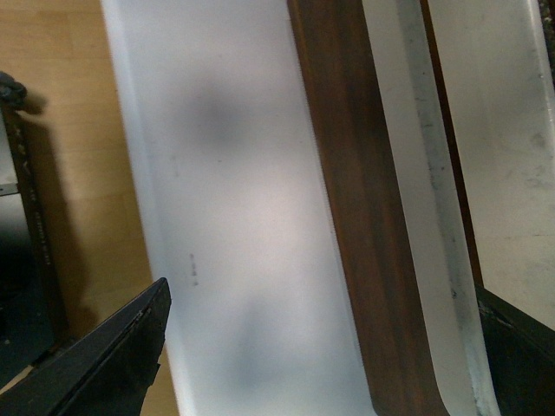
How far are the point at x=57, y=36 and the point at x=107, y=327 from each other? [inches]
44.1

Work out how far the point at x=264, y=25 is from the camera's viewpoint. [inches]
10.0

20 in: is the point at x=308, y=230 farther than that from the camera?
No.

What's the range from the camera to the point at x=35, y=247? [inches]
30.1

